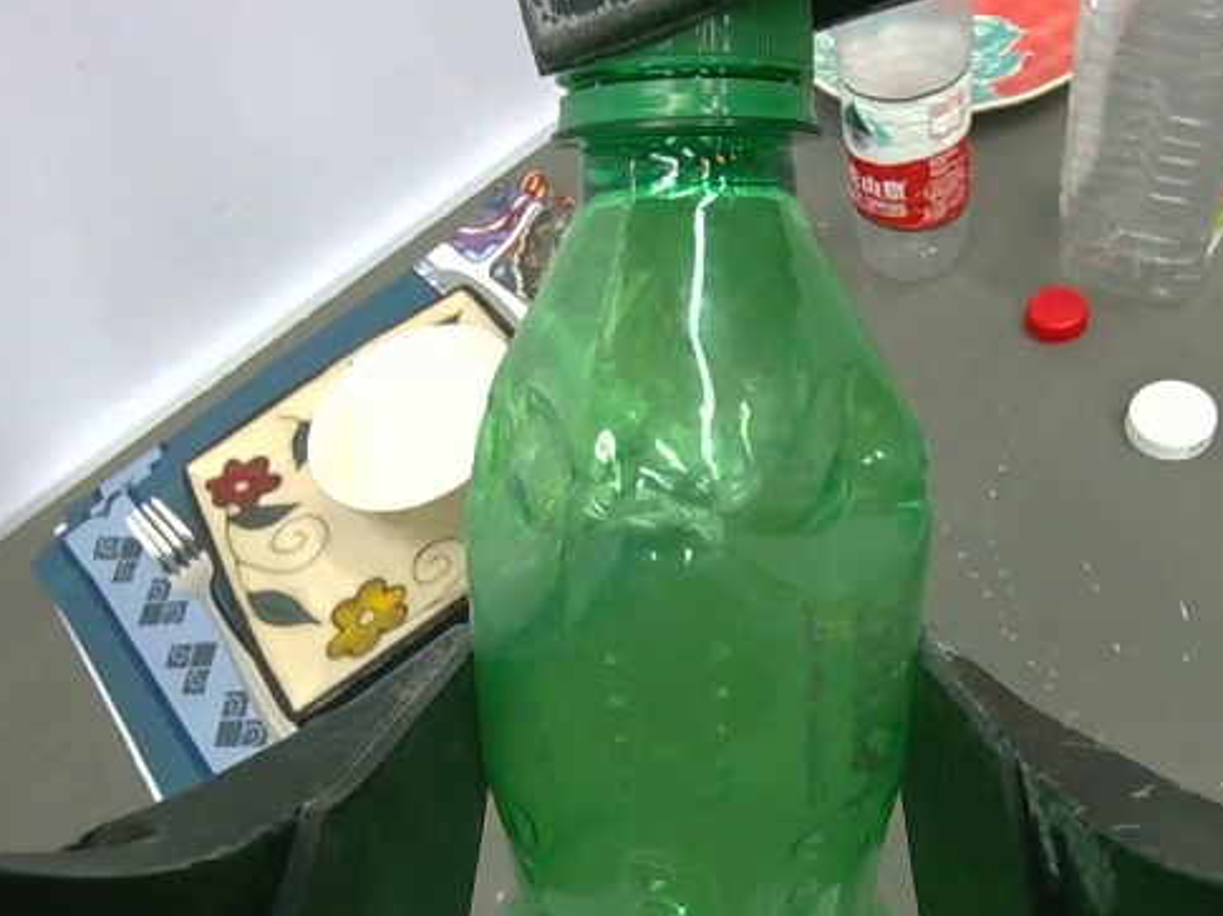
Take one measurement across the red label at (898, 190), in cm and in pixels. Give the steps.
Real size ≈ 6.0 cm
Edges: (855, 196), (970, 181)
Apparent size = sqrt((970 - 855)^2 + (196 - 181)^2) = 116 px
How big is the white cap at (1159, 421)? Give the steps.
Real size ≈ 4.0 cm
Edges: (1128, 421), (1216, 421)
Apparent size = 1216 - 1128 = 88 px
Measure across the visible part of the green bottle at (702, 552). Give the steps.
Real size ≈ 5.6 cm
Edges: (470, 552), (926, 552)
Apparent size = 926 - 470 = 456 px
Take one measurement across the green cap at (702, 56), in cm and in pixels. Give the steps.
Real size ≈ 2.4 cm
Edges: (599, 58), (813, 54)
Apparent size = sqrt((813 - 599)^2 + (58 - 54)^2) = 214 px
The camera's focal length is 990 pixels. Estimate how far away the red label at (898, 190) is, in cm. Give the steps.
Depth = focal length * real size / apparent size = 990 * 6.0 / 116 = 51.2 cm
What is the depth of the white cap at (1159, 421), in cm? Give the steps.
Depth = focal length * real size / apparent size = 990 * 4.0 / 88 = 45.0 cm
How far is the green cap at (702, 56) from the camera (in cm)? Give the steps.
Depth = focal length * real size / apparent size = 990 * 2.4 / 214 = 11.1 cm
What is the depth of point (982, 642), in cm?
44.7
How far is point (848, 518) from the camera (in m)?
0.110
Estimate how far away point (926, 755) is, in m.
0.123
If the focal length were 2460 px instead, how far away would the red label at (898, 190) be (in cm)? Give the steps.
Depth = focal length * real size / apparent size = 2460 * 6.0 / 116 = 127.2 cm
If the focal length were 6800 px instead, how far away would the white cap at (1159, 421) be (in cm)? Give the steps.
Depth = focal length * real size / apparent size = 6800 * 4.0 / 88 = 309.1 cm
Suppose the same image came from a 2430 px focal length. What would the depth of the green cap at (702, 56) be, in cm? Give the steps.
Depth = focal length * real size / apparent size = 2430 * 2.4 / 214 = 27.3 cm
